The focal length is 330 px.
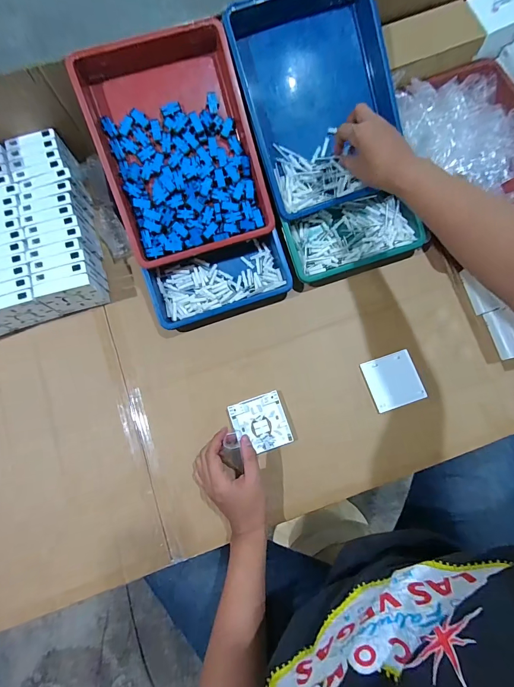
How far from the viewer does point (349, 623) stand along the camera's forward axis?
313 mm

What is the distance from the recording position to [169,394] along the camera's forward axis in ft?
1.865

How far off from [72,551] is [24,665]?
107.4cm

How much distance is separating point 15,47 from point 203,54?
5.644ft

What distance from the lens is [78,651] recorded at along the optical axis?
1.158 meters

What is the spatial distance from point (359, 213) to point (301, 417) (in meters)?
0.377

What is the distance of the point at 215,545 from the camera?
524mm

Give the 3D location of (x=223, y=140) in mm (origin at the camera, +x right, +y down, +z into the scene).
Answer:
(-55, -334, 548)

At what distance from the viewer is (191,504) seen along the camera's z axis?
1.755ft

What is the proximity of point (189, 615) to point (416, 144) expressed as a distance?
33.75 inches

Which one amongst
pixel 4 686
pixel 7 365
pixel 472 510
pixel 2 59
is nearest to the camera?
pixel 472 510

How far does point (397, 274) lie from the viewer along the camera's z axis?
23.30 inches

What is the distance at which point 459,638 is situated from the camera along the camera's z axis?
229 mm

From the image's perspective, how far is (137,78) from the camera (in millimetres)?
528

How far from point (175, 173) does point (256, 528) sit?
1.839 ft

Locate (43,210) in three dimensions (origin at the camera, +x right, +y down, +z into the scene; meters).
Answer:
(-0.351, -0.218, 0.548)

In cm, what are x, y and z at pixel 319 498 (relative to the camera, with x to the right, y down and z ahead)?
(9.9, 24.6, 52.9)

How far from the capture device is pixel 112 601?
1149mm

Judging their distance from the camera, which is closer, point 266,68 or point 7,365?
point 266,68

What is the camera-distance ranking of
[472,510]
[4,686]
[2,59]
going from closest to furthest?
[472,510] → [4,686] → [2,59]

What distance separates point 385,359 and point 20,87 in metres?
0.710

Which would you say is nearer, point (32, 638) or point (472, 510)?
point (472, 510)
